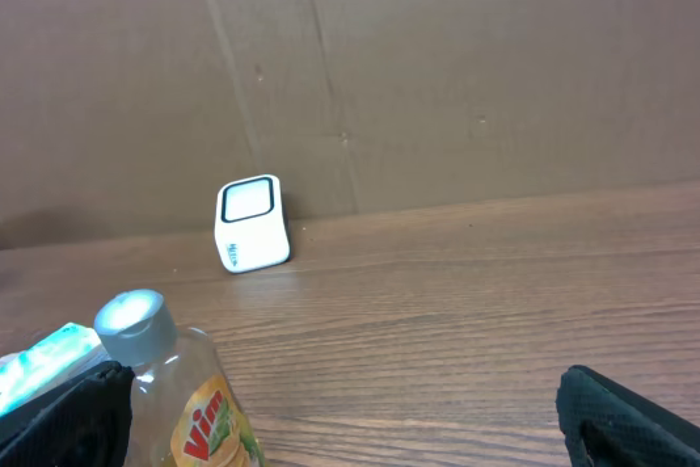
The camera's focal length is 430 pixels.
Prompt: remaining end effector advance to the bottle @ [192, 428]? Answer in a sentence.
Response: The fingertips would draw even with the bottle @ [192, 428] after a forward move of 7.6 cm.

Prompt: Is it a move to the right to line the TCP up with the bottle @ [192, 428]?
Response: No

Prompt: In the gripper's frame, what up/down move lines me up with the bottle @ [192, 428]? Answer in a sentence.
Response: The up/down offset of the bottle @ [192, 428] from the tool axis, in the gripper frame, is 10.4 cm down.

